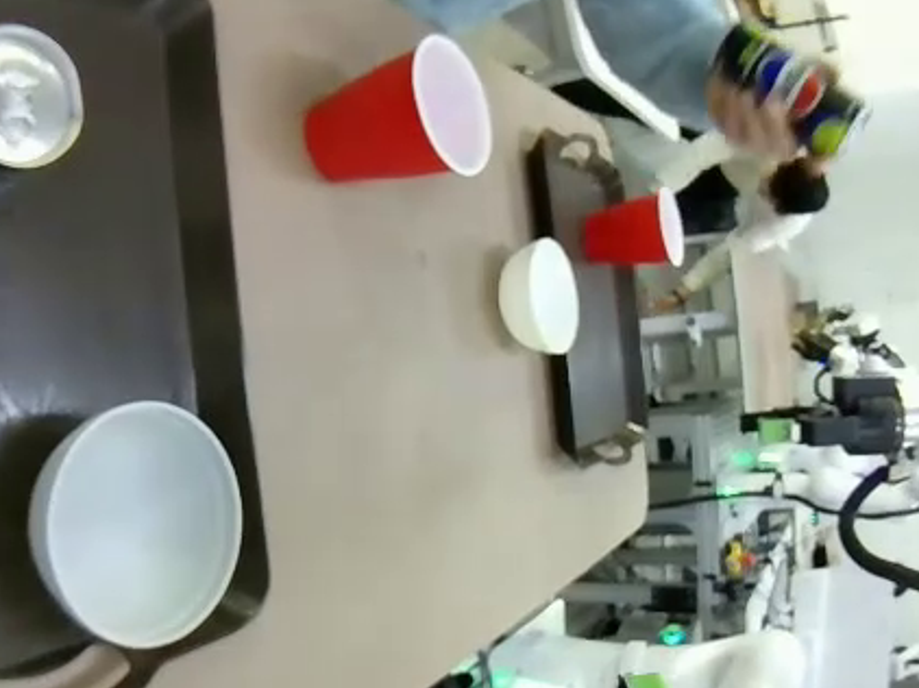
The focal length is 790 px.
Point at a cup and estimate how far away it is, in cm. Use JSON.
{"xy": [412, 118], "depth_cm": 48.6}
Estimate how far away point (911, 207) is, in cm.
394.8
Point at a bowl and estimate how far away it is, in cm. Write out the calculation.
Position in the image: (138, 495)
Endpoints: (137, 403), (137, 647)
Span in pixels = 647 - 403 = 244 px
Physical span ≈ 11.9 cm
Depth = focal length * physical span / span in pixels = 790 * 11.9 / 244 = 38.5 cm
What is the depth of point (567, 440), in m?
0.900
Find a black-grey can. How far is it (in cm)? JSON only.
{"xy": [1, 118], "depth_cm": 24.0}
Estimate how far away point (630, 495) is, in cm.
113.7
